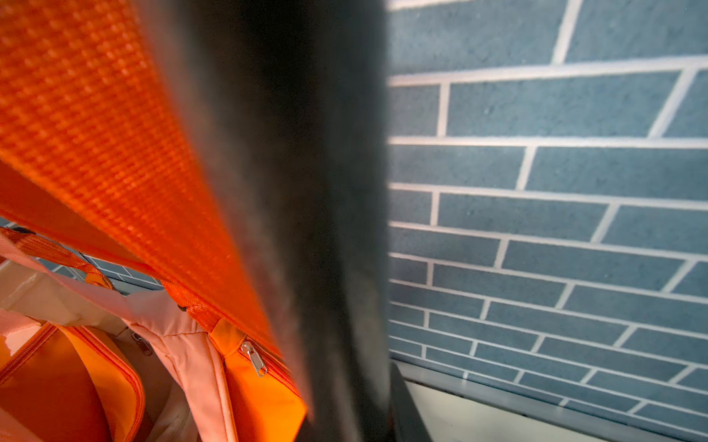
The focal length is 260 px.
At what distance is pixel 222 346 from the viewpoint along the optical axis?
0.245 meters

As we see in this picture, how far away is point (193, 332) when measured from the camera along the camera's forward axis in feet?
0.778

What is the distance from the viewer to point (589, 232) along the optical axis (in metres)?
0.210

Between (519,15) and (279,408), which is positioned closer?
(519,15)

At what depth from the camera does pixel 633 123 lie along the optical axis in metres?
0.163

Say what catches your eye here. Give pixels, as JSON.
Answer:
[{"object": "orange strap", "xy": [101, 126]}]

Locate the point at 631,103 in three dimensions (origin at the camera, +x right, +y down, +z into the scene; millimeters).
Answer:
(169, -67, 159)

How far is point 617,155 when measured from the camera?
17.5 centimetres

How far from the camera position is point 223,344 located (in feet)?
0.806

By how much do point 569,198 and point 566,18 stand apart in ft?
0.377

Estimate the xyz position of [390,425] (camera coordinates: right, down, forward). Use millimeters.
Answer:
(10, 52, 70)

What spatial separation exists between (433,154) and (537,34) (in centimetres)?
9.1

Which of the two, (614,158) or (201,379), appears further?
(201,379)

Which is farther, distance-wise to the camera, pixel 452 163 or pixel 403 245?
pixel 403 245

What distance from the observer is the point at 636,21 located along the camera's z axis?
14.0 cm

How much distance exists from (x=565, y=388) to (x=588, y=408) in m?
0.052

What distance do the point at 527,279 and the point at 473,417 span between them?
22.0 centimetres

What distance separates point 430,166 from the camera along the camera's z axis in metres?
0.224
